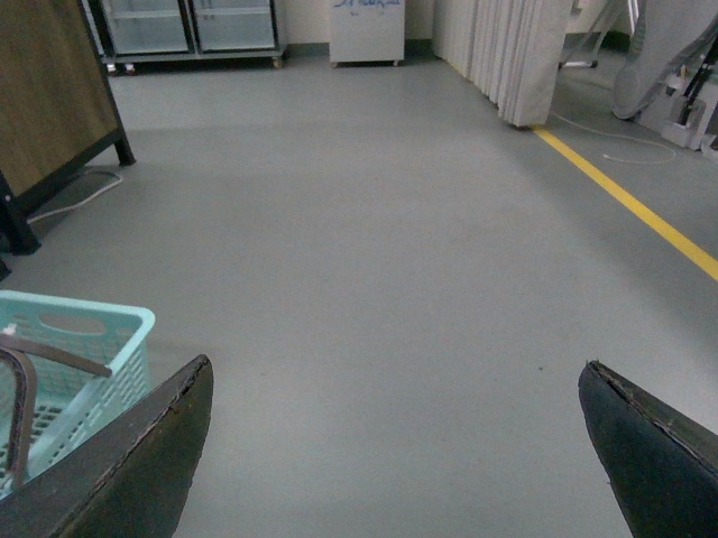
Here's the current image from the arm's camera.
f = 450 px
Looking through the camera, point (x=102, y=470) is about 6.5 cm away.
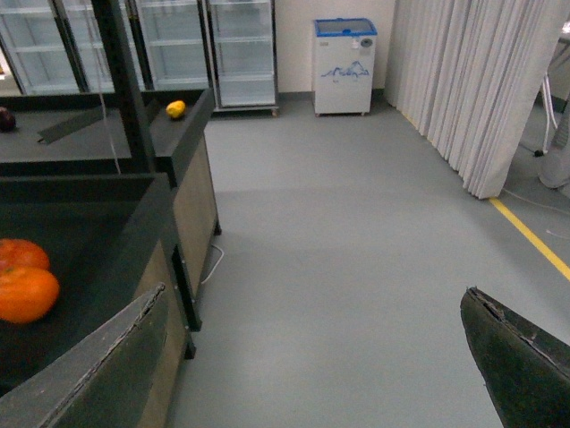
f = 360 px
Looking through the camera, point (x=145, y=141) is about 88.9 cm away.
